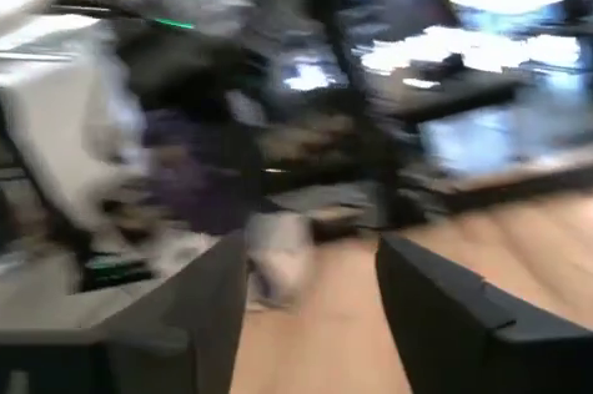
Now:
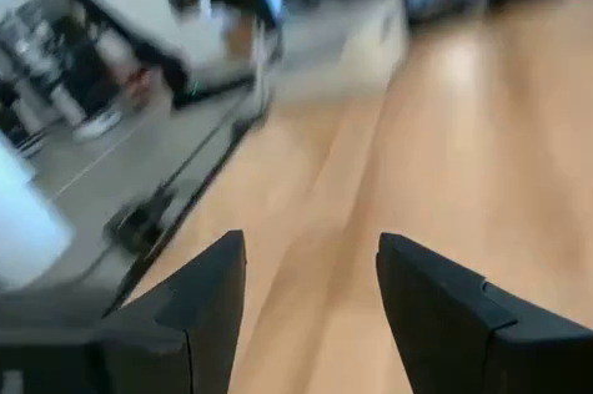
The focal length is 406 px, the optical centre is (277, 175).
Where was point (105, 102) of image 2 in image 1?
[3, 246]
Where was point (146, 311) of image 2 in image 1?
on the gripper
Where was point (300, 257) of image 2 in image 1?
out of view
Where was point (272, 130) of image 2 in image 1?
hidden
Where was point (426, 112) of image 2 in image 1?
[322, 336]
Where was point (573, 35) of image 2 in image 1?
hidden
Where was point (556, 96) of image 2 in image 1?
hidden
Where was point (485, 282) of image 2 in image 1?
on the gripper
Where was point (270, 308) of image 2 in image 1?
out of view
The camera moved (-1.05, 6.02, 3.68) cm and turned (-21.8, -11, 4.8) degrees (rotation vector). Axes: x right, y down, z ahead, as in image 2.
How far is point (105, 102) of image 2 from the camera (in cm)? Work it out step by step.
Match in image 1: (3, 246)
Lens distortion: small
Corrected for the turn = (3, 246) rotated by (21.8, 11, -4.8) degrees = (105, 108)
Parallax in y = 108 − 102 = 6 px, too small to triangulate
Depth ≈ 448.7 cm
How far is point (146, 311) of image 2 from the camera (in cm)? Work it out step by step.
Match in image 1: it moves with the camera, so can't triangulate
Depth ≈ 6.3 cm
